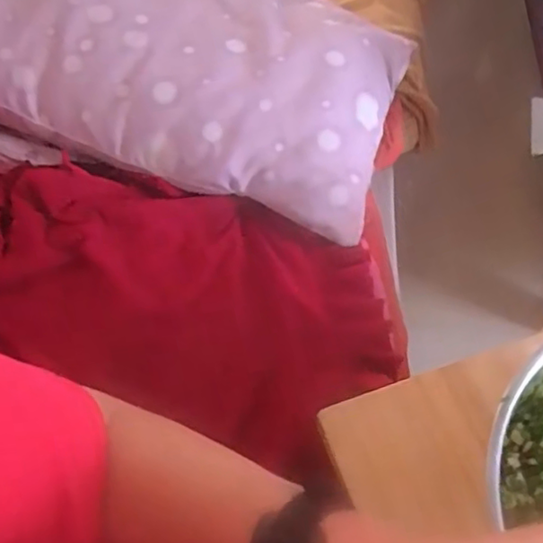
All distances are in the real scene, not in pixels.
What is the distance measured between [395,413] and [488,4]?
1.415m

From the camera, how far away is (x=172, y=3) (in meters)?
0.727

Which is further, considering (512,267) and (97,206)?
(512,267)

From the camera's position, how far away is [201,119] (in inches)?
25.63

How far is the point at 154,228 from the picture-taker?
643 millimetres

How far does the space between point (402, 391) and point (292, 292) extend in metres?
0.182

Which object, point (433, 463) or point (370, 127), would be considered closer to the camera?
point (433, 463)

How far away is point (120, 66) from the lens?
664 mm

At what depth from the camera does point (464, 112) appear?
1.488 meters

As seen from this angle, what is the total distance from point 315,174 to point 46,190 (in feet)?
0.919

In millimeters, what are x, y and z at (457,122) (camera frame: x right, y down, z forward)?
(441, -348, 1499)

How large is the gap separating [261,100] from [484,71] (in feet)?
3.384

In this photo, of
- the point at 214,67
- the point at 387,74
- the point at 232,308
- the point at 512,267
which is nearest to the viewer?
the point at 232,308

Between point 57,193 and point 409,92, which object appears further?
point 409,92

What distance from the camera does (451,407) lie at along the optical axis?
45.4cm

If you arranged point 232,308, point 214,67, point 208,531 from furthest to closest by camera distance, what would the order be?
point 214,67 → point 232,308 → point 208,531

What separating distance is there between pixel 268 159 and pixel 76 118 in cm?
20.9

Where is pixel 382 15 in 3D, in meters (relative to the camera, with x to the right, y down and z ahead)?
(0.156, -0.354, 0.892)

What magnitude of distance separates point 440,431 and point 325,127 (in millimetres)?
342

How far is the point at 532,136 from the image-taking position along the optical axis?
1.108 m

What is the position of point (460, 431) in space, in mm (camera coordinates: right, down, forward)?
(137, 117, 444)

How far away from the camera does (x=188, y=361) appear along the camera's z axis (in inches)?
23.63

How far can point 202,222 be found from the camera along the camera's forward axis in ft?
2.128
